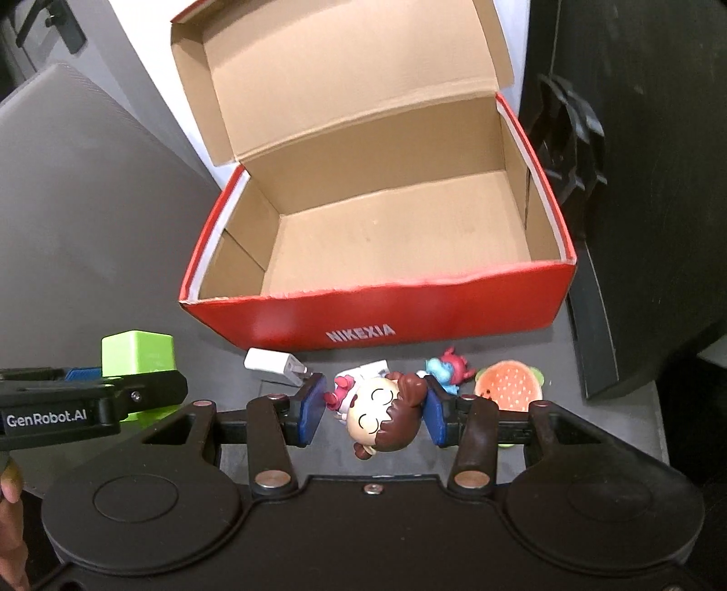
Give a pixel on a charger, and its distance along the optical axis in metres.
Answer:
[277,364], 0.290 metres

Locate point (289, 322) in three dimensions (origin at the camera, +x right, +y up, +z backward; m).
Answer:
(-0.067, -0.019, -0.266)

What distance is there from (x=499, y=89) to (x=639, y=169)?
0.523 feet

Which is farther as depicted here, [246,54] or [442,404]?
[246,54]

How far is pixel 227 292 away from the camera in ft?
1.094

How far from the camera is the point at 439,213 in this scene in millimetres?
368

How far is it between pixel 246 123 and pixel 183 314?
229 millimetres

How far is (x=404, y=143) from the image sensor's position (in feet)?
1.137

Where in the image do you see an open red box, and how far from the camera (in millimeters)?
[377, 314], 245 millimeters

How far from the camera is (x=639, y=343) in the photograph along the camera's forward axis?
0.646 ft

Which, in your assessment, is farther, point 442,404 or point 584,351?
point 584,351

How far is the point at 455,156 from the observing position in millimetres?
357

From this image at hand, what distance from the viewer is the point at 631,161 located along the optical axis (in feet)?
0.639

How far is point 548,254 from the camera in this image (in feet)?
0.784

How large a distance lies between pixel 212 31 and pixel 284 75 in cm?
12.9

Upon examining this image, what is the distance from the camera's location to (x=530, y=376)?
224mm

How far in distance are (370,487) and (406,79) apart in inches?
13.55

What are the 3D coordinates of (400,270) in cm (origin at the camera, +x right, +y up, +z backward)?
(2.6, 2.8, -34.6)

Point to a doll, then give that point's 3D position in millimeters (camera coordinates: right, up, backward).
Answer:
[382,418], at (3, -43, -116)

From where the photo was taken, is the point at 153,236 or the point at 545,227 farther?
the point at 153,236
